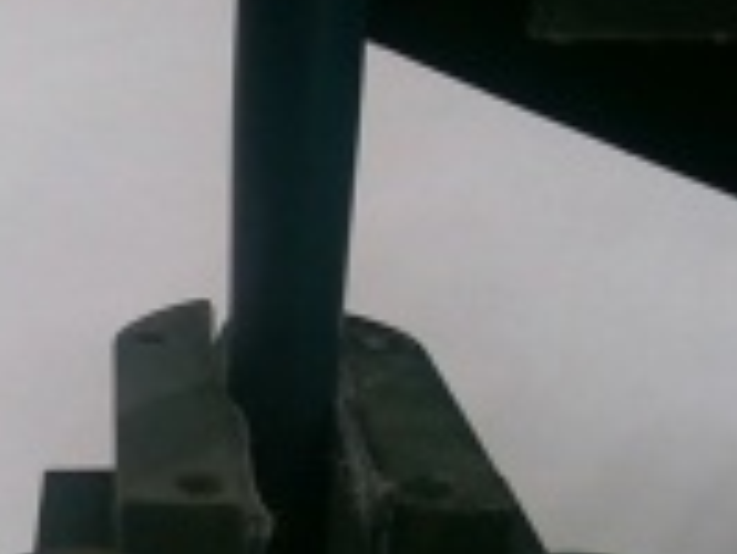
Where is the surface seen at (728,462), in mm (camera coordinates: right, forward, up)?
(95, 347, -51)

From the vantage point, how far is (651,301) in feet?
1.377

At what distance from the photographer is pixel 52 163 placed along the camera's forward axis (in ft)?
1.271

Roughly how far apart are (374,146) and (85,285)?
16.7 cm

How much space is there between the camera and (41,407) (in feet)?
0.912

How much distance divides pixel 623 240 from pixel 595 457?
0.141 metres

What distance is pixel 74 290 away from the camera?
0.326 m

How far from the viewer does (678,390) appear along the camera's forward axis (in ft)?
1.226

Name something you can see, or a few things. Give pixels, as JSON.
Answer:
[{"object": "pencil", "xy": [290, 152]}]

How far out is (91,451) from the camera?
269 mm

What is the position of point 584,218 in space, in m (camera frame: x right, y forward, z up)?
(0.075, 0.462, 0.020)

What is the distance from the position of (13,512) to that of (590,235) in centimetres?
26.4

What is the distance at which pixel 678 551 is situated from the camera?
1.003ft

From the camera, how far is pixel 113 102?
44.3 cm
